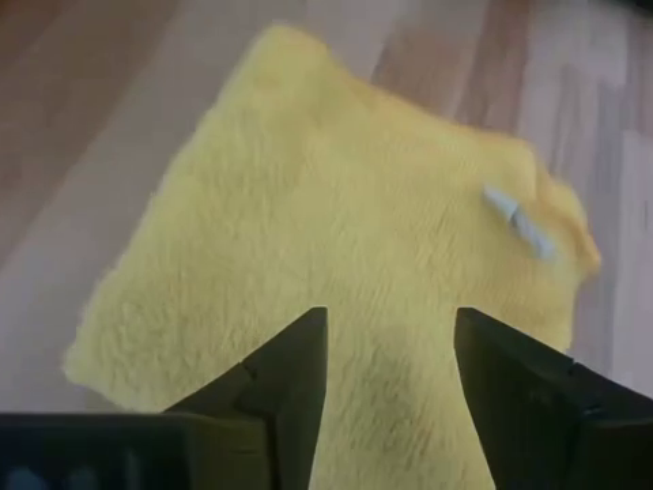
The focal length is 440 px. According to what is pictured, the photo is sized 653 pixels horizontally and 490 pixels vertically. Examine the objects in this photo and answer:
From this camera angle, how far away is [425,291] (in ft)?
0.507

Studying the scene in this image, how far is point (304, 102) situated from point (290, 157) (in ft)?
0.079

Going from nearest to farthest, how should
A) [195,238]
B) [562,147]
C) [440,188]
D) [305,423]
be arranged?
[305,423] → [195,238] → [440,188] → [562,147]

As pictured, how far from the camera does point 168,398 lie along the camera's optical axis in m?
0.123

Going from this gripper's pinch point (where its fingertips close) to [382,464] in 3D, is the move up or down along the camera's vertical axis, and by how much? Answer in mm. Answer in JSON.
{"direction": "down", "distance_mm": 51}

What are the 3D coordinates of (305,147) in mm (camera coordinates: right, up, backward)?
(-8, 36, -165)

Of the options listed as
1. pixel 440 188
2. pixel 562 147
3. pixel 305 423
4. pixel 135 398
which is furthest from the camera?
pixel 562 147

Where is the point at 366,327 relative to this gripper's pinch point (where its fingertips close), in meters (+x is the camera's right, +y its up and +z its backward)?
(-0.003, -0.009, -0.040)

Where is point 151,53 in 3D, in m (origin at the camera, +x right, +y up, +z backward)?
(-0.075, 0.082, -0.192)

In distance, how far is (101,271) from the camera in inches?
6.01

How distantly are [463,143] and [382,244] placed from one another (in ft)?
0.190

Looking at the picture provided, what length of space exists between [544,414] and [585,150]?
18.9 cm

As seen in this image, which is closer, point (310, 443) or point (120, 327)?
point (310, 443)

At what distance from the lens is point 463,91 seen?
21.3 cm

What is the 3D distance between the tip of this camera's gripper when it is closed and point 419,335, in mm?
45

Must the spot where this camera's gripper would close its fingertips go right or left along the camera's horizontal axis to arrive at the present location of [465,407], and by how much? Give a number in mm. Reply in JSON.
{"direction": "right", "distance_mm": 31}

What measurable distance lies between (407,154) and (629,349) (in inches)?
4.71

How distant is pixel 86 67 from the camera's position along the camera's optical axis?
18.4cm

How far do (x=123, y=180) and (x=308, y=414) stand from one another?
0.125 meters

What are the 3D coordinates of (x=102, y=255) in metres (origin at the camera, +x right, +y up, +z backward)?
(-0.077, -0.003, -0.155)

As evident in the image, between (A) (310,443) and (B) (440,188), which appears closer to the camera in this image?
(A) (310,443)

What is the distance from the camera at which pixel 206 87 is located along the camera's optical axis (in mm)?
190

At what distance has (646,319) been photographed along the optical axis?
177mm

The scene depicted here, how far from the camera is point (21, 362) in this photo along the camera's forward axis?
0.138 meters

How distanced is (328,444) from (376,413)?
0.70 inches

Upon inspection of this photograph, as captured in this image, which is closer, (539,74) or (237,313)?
(237,313)

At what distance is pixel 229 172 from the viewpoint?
0.154m
